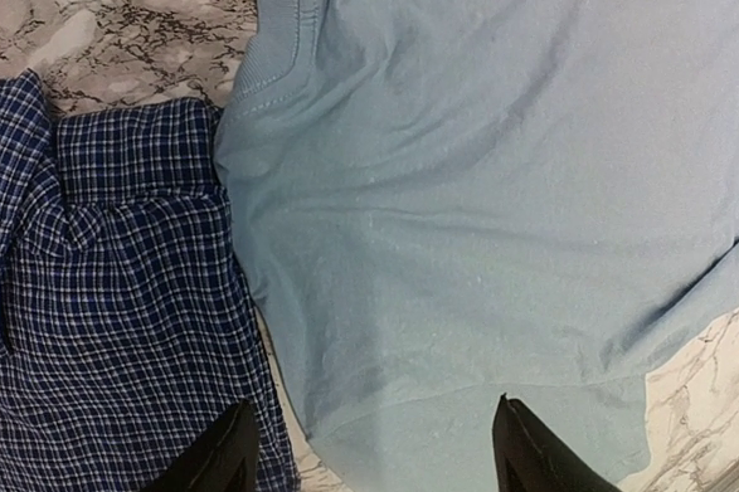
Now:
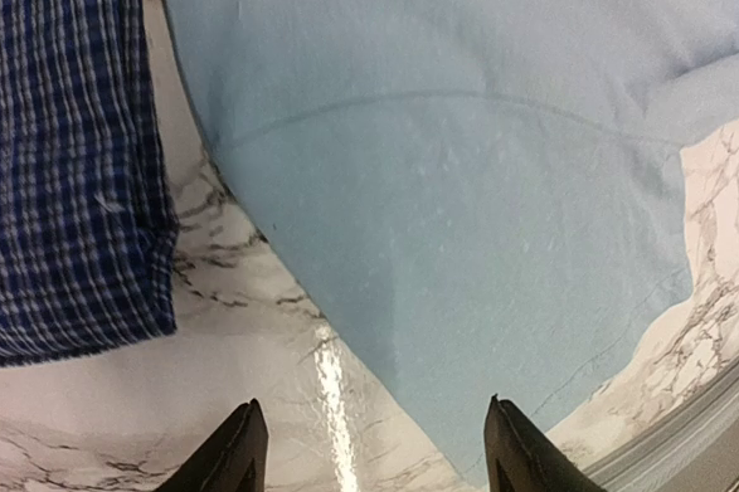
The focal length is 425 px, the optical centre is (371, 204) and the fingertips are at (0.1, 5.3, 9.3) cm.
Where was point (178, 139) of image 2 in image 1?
[297, 443]
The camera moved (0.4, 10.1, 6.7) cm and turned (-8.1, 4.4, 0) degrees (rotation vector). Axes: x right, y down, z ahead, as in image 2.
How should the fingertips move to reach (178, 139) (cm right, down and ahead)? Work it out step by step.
Match in image 1: (297, 443)
Lens distortion: too large to triangulate
Depth by eye ≈ 11.6 cm
Right of the camera ≈ -5.7 cm
Down from the camera ≈ -1.9 cm
Offset = (right, down, depth) − fingertips = (-5.7, -1.9, 11.6) − (0.1, 5.3, 9.3) = (-5.8, -7.2, 2.3) cm
If I closed now, would that point be between the fingertips? no
